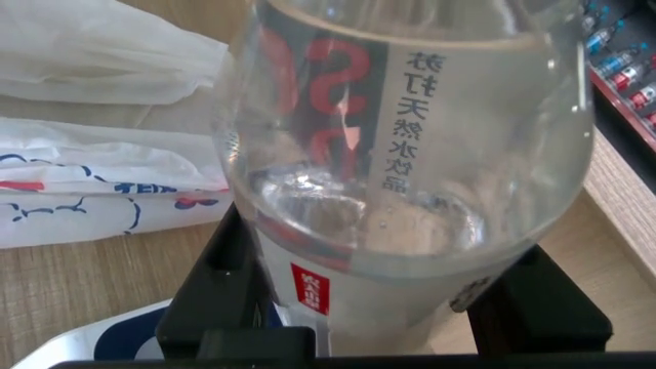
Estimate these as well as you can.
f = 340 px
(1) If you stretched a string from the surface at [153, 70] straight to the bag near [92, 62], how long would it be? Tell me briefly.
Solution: Best guess: 4.5 centimetres.
